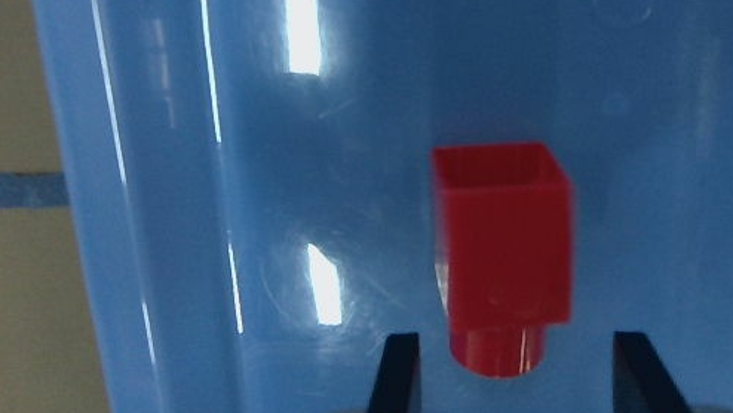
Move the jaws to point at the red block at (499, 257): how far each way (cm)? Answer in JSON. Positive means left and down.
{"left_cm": 0, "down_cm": -3}
